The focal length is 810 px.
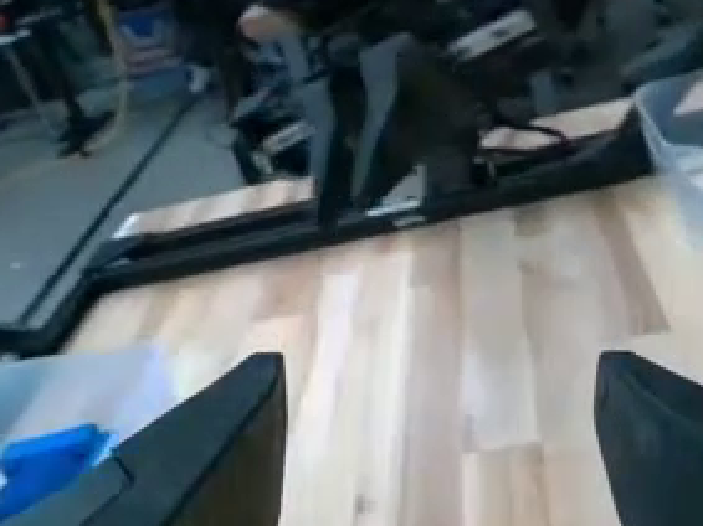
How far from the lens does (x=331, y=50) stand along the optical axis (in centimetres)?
38.1

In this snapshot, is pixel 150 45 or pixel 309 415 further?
pixel 150 45

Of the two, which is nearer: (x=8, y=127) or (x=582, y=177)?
(x=582, y=177)

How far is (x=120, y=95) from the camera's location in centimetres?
479.9

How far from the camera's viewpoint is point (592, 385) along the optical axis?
0.47 meters

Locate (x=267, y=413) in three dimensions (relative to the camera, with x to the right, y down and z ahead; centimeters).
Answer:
(-0.9, 1.7, 9.0)

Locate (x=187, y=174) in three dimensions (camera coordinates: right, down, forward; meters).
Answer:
(-0.773, -0.416, 3.806)

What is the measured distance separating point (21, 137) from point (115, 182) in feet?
4.91

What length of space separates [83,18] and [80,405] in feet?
14.47

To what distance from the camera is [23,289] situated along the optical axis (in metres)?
3.23

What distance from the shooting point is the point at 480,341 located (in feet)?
1.79

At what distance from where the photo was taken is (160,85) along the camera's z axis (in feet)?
15.52

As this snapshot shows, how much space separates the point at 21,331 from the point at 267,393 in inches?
25.81

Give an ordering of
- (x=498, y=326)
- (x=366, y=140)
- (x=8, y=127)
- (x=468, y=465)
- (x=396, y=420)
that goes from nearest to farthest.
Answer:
1. (x=366, y=140)
2. (x=468, y=465)
3. (x=396, y=420)
4. (x=498, y=326)
5. (x=8, y=127)

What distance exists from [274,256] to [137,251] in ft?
0.54

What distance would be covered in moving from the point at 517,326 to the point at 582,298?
49mm

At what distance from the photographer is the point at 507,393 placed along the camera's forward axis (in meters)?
0.49

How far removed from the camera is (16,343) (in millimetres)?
680

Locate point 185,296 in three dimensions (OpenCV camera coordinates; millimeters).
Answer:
(-153, 31, 741)

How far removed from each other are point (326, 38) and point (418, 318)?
0.26 m

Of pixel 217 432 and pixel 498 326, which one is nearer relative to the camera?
pixel 217 432

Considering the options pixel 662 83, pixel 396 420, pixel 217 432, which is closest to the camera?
pixel 217 432

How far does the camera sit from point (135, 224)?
91.9 cm
